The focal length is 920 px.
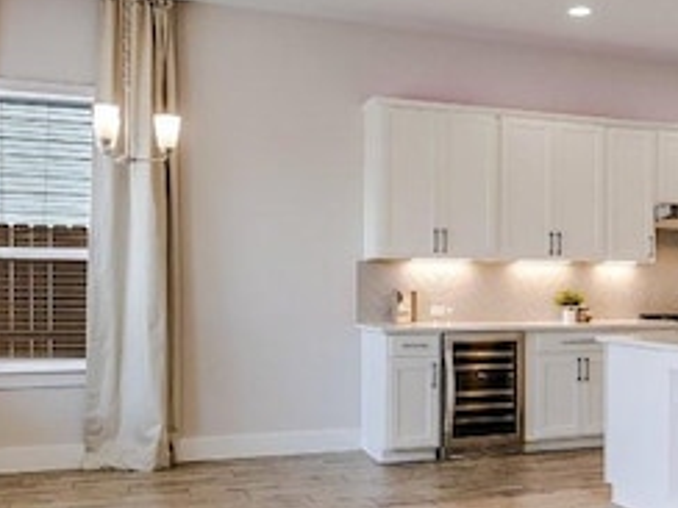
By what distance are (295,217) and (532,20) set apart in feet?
7.24

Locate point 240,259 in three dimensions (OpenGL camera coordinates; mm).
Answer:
(-648, -45, -6577)

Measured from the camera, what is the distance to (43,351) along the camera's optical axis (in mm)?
6489

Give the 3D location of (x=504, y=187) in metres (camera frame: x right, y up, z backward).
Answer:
(1.24, 0.49, -6.70)

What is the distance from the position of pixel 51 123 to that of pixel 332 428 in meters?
2.80

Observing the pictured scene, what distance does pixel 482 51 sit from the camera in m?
7.11

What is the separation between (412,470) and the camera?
5962mm

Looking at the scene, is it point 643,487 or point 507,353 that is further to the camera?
point 507,353

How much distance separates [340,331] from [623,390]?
245 centimetres

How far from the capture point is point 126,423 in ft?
20.6

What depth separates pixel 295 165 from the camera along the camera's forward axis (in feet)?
22.0

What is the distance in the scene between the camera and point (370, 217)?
6.65 meters

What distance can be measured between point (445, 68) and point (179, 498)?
3.67 metres

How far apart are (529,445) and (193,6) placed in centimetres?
385

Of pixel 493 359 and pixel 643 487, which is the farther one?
pixel 493 359

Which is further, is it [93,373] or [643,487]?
[93,373]

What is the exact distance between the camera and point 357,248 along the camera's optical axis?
6760mm

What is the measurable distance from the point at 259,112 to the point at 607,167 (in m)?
2.65

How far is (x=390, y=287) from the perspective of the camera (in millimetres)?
6813

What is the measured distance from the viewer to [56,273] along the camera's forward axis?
21.4 feet

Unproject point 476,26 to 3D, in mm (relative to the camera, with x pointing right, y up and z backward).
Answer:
(1030, 1677, -6730)
